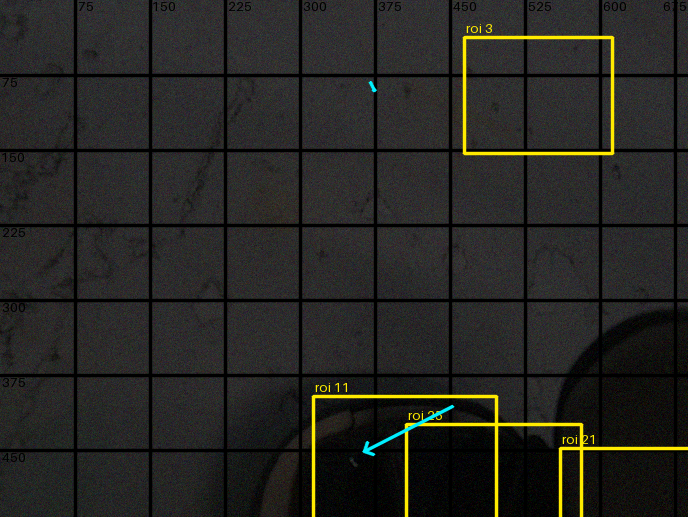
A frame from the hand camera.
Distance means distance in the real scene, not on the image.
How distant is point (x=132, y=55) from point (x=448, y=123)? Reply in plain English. Just about 79 millimetres.
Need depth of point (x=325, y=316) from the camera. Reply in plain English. The depth is 135 millimetres.
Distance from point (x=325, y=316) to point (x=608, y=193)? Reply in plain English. Somewhere around 102 millimetres.
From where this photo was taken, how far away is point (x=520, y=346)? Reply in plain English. Roughly 158 millimetres from the viewpoint.
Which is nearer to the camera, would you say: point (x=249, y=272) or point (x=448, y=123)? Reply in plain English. Looks like point (x=249, y=272).
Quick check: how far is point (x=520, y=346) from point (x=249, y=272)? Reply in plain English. 70 millimetres
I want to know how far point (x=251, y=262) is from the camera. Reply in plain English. It's 132 millimetres away.
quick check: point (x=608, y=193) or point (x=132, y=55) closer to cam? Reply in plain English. Should be point (x=132, y=55).
